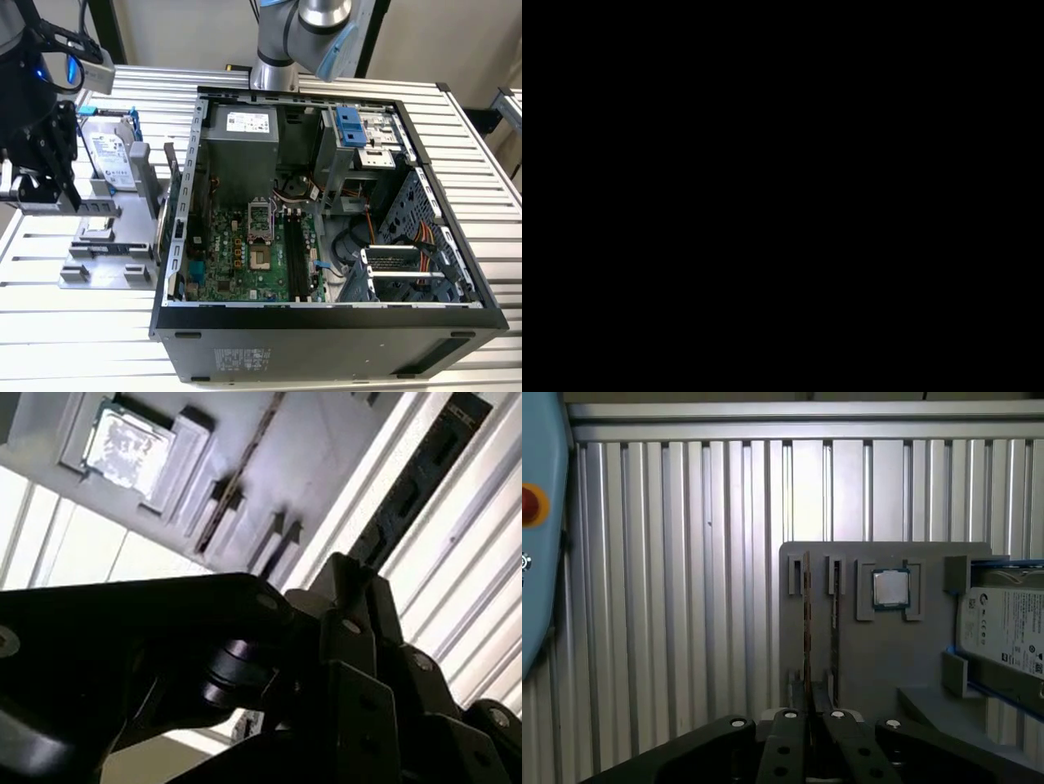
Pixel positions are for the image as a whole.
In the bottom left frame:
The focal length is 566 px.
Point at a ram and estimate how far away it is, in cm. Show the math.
Pixel: (420, 472)
Edges: (363, 563), (476, 395)
Size in the image = sqrt((476 - 363)^2 + (563 - 395)^2) = 202 px
Real size: about 5.1 cm
Depth = focal length * real size / size in the image = 566 * 5.1 / 202 = 14.3 cm
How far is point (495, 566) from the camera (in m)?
0.328
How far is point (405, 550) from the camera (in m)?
0.322
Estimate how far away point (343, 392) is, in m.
0.274
